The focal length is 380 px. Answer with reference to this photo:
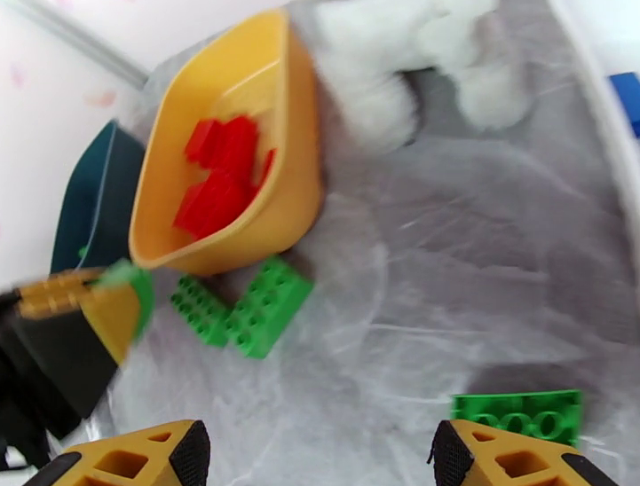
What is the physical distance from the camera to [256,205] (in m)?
0.204

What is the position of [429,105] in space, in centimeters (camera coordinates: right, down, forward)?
(7.7, -9.7, 24.4)

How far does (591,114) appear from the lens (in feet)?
0.571

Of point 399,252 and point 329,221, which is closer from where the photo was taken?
point 399,252

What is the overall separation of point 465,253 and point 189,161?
0.274 meters

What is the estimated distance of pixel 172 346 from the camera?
11.99 inches

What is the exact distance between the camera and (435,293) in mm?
200

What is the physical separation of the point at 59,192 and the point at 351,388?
652 millimetres

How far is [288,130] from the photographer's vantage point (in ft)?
0.732

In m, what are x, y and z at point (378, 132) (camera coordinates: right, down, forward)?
(0.038, -0.071, 0.232)

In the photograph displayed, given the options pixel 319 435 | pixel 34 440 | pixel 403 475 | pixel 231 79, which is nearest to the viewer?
pixel 34 440

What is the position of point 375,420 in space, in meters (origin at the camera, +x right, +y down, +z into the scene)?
(0.031, 0.099, 0.191)

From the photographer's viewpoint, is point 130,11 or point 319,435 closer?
point 319,435

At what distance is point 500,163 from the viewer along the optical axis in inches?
7.96

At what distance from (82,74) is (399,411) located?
763 mm

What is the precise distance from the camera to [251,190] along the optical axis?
269 mm

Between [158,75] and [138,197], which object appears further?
[158,75]

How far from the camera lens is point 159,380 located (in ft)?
0.988

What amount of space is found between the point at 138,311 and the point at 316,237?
0.131m

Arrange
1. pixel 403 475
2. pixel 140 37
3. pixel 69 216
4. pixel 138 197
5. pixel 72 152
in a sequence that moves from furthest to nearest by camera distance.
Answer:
pixel 72 152 → pixel 140 37 → pixel 69 216 → pixel 138 197 → pixel 403 475

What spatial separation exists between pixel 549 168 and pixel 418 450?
174mm

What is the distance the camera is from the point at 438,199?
0.217m

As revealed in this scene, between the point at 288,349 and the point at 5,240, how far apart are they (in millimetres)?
602
